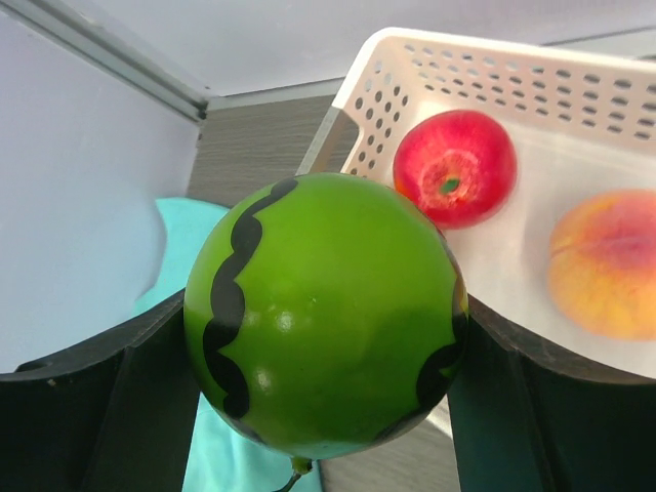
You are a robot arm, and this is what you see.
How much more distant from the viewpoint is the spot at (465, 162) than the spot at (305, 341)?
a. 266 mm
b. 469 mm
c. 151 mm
c.
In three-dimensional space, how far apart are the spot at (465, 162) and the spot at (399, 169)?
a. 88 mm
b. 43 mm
b.
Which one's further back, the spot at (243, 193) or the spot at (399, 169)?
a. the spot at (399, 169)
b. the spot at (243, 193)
b.
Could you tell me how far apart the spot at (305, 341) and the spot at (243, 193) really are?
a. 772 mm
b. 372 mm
b.
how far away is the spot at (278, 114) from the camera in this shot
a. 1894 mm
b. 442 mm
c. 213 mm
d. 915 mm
b.
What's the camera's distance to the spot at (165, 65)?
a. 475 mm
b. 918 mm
a.
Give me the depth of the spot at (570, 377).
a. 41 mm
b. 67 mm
b.
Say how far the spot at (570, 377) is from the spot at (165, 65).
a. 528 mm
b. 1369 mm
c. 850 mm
a.
